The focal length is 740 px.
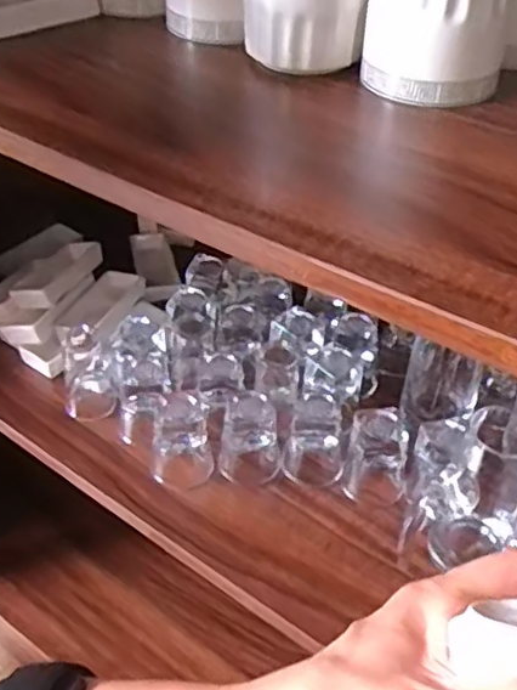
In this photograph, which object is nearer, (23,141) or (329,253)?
(329,253)

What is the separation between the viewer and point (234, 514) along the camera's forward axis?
44.9 cm

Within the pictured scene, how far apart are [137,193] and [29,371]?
11.43 inches

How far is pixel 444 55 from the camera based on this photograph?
32.0 cm

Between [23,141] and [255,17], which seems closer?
[23,141]

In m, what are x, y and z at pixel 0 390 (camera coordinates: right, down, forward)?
(-0.181, 0.032, 0.524)

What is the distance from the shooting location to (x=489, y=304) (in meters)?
0.22

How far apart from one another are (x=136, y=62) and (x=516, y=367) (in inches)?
11.63

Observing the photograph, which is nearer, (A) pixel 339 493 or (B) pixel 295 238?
(B) pixel 295 238

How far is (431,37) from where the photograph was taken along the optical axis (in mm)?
318

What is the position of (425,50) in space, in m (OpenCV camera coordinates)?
(0.073, -0.129, 0.322)

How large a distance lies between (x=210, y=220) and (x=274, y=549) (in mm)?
229

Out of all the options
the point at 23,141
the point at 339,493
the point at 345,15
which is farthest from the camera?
the point at 339,493

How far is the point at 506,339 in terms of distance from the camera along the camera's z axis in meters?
0.21

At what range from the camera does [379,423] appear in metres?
0.43

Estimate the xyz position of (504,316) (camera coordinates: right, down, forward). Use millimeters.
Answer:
(72, -9, 219)

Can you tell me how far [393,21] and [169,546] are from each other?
1.003ft

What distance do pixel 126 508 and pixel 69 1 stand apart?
11.80 inches

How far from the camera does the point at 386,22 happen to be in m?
0.33

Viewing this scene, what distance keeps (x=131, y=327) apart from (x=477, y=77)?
0.27m

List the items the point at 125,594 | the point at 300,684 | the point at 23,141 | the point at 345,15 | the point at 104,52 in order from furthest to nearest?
1. the point at 125,594
2. the point at 104,52
3. the point at 345,15
4. the point at 23,141
5. the point at 300,684

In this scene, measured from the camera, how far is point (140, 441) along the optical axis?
48.6 cm

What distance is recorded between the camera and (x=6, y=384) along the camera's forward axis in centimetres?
52.8
